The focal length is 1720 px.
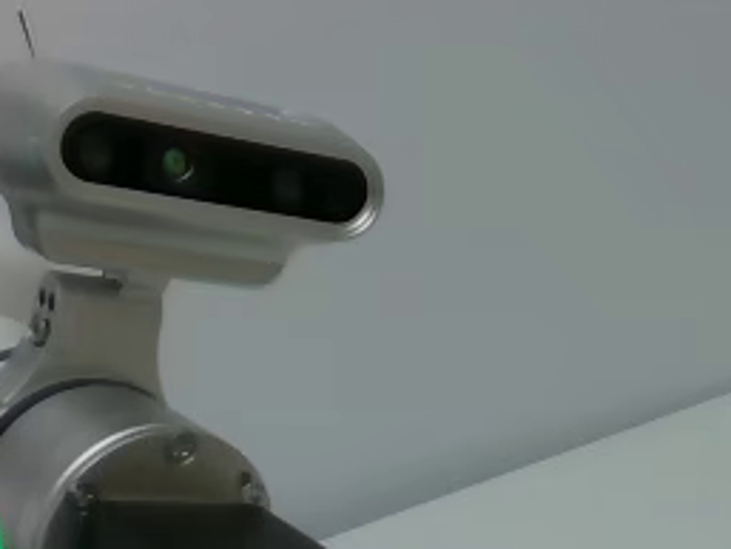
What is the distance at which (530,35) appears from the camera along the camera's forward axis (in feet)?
2.850

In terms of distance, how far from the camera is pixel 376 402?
0.864 m

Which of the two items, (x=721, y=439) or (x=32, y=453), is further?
(x=721, y=439)

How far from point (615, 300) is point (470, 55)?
147mm

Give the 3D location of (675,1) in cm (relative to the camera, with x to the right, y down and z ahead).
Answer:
(16.0, -14.1, 88.7)

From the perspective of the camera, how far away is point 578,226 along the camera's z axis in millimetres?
882

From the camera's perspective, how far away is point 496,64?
2.841ft

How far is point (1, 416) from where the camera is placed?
0.412m

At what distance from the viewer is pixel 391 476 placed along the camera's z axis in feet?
2.851

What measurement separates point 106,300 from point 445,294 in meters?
0.457

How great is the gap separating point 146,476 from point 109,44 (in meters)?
0.457

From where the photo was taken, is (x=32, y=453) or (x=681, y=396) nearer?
(x=32, y=453)

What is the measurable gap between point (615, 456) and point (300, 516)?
0.525 feet

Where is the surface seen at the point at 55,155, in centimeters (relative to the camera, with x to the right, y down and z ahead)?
(-6.3, -2.4, 36.6)

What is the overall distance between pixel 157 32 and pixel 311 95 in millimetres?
77

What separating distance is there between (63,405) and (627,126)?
0.528 metres

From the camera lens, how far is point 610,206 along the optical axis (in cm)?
88.6

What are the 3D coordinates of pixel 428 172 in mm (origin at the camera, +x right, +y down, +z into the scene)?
(31, -51, 861)

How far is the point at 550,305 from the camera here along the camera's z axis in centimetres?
88.1

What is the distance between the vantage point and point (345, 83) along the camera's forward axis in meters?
0.848
